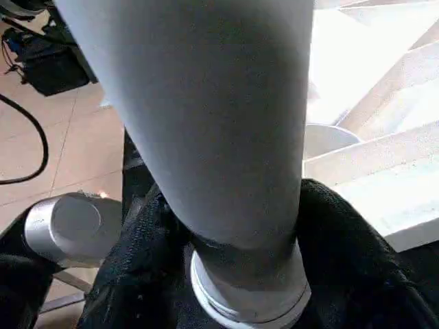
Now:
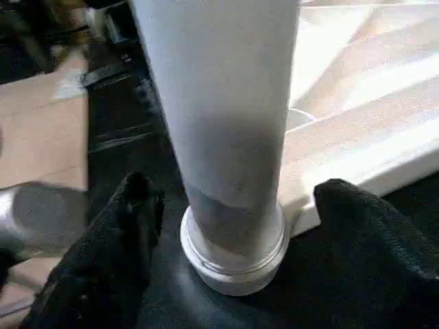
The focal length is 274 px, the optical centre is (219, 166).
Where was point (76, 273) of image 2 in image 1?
on the gripper
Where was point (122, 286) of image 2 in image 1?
on the gripper
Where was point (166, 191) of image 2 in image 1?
hidden
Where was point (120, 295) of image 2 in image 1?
on the gripper
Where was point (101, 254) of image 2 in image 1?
on the gripper
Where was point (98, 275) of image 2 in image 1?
on the gripper
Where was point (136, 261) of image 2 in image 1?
on the gripper
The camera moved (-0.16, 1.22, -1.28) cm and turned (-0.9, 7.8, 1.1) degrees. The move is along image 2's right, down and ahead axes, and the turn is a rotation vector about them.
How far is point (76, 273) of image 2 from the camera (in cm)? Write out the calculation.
In image 1: it moves with the camera, so can't triangulate
Estimated depth ≈ 5.9 cm
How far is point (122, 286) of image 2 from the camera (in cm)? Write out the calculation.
In image 1: it moves with the camera, so can't triangulate
Estimated depth ≈ 6.8 cm
